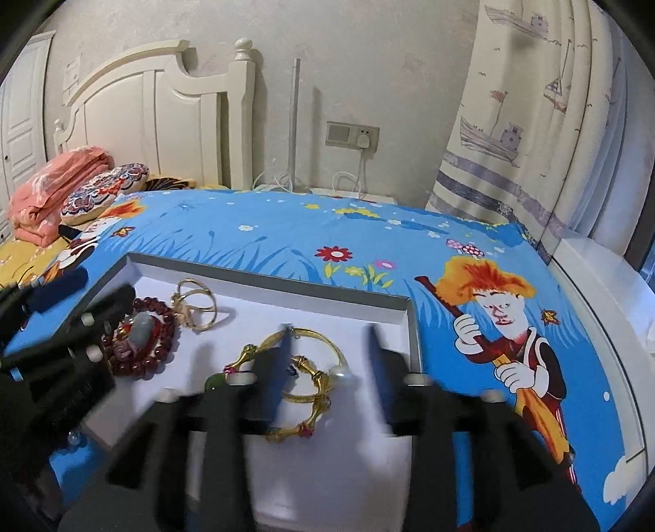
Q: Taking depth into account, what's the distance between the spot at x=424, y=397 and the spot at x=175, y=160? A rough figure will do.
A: 44 inches
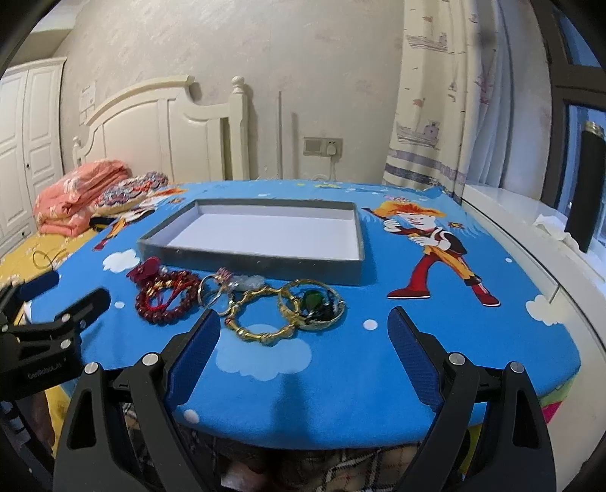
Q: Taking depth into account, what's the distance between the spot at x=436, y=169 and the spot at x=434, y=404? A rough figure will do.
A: 31 inches
